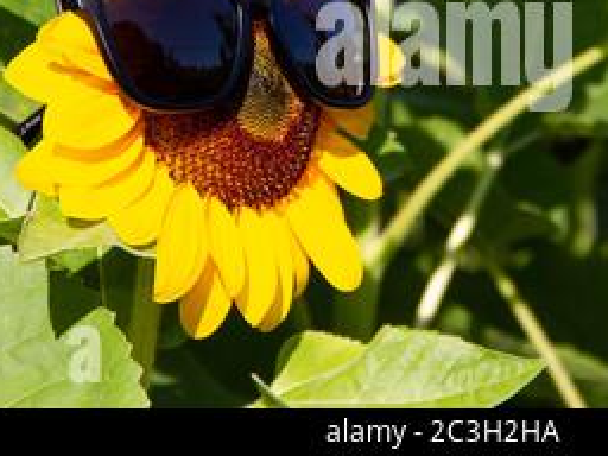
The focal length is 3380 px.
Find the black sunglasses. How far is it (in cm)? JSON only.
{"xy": [214, 34], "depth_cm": 147.1}
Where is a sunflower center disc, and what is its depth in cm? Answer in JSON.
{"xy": [241, 138], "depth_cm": 149.6}
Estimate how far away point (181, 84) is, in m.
1.45
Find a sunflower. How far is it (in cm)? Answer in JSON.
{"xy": [214, 157], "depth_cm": 148.2}
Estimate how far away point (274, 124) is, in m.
1.52
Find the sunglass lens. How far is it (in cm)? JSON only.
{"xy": [172, 39], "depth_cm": 145.8}
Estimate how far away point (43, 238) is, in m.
1.43
